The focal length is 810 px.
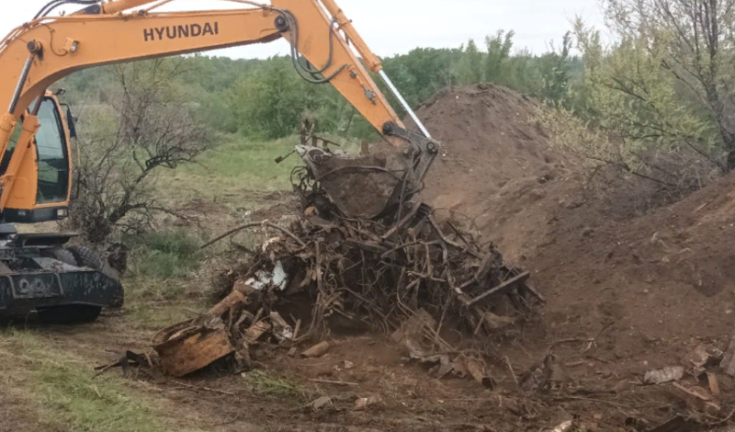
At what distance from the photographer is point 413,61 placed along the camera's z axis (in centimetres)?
2323

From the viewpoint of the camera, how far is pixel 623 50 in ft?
30.3

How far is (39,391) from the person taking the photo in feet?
19.4

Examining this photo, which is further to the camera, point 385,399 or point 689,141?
point 689,141

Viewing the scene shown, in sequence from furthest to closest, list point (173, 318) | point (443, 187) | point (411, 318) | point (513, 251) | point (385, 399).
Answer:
1. point (443, 187)
2. point (513, 251)
3. point (173, 318)
4. point (411, 318)
5. point (385, 399)

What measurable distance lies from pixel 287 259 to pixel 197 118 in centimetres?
1333

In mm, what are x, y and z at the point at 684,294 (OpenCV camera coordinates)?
(2792, 691, 7117)

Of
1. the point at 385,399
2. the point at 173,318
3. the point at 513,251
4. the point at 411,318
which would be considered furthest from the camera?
the point at 513,251

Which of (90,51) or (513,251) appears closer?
(90,51)

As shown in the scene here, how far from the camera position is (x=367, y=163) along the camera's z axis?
770 centimetres

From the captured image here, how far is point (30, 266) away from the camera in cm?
822

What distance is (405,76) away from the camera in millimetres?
22656

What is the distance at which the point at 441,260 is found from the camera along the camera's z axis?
752 centimetres

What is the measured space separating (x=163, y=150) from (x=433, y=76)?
483 inches

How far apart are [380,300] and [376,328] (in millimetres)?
265

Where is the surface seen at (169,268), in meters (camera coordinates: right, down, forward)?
(-2.59, 0.69, 10.59)

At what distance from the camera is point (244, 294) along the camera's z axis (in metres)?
7.71

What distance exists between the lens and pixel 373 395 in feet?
19.8

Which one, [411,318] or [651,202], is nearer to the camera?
[411,318]

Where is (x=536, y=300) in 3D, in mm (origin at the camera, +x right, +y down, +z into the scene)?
(1623, 809, 7789)

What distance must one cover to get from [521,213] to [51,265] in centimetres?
623

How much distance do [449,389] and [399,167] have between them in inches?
103

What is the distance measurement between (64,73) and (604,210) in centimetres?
625
